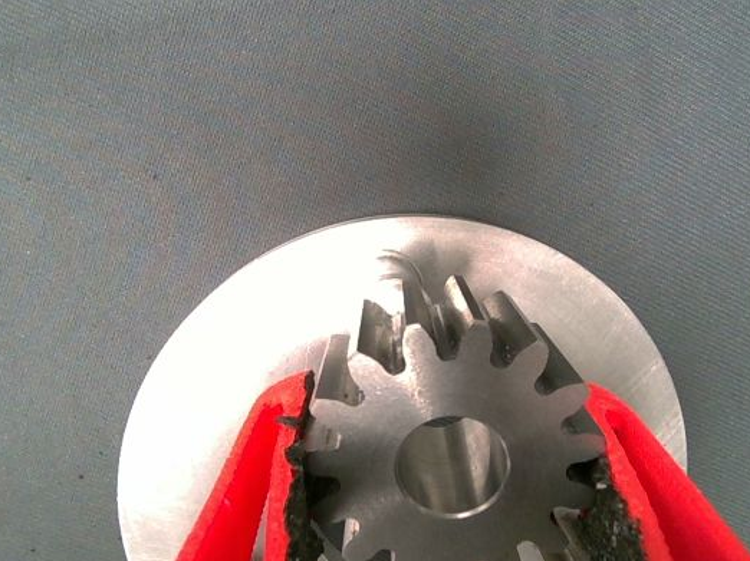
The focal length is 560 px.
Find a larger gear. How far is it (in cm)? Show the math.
Pixel: (484, 472)
Opposite edges: (311, 415), (597, 455)
Size in the image = √((597 − 311)² + (455 − 415)²) = 289 px
Physical size ≈ 3.9 cm
Depth = focal length × physical size / size in the image = 560 × 3.9 / 289 = 7.6 cm
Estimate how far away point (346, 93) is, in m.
0.13
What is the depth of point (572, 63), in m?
0.13
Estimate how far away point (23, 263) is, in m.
0.13
